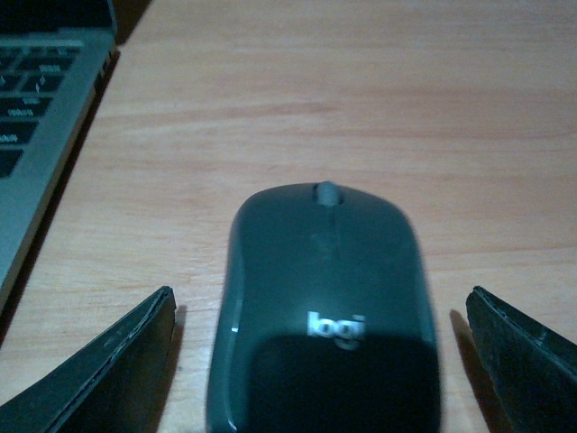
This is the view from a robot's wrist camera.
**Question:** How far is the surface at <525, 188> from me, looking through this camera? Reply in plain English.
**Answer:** Depth: 0.153 meters.

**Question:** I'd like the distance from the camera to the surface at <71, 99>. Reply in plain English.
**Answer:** Roughly 0.161 meters from the viewpoint.

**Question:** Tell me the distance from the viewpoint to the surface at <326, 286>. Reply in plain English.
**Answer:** Somewhere near 0.087 meters.

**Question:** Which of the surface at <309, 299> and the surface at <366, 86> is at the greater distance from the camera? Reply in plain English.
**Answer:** It's the surface at <366, 86>.

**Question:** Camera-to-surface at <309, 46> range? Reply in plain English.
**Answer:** Around 0.220 meters.

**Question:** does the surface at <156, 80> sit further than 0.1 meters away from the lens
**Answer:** Yes.

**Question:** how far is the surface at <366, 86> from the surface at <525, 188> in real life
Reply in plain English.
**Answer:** About 0.095 meters apart.

